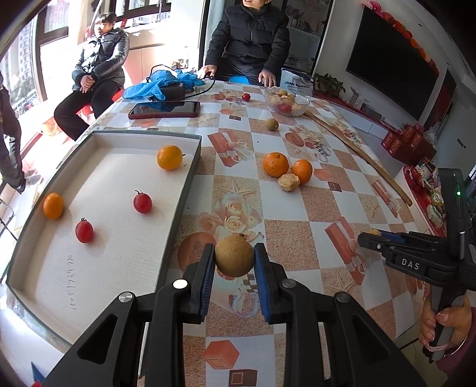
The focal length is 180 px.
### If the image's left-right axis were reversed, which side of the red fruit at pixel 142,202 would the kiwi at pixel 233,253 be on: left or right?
Left

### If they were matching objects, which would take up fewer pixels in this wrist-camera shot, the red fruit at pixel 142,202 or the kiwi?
The red fruit

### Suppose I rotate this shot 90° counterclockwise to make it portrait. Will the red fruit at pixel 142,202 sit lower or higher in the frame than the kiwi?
Lower

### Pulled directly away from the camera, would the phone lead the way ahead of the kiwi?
Yes

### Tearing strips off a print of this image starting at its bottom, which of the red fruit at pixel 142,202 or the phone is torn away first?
The red fruit

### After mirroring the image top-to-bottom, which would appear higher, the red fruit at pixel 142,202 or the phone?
The red fruit

